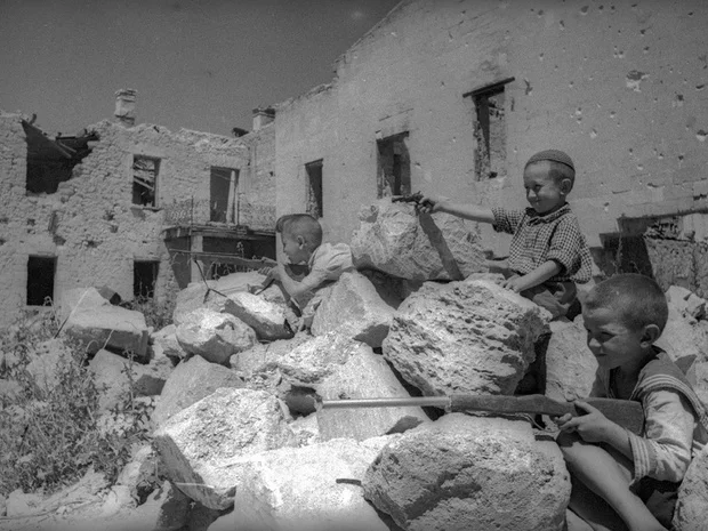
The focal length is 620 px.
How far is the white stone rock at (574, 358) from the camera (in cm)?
278.8
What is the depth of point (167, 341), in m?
4.65
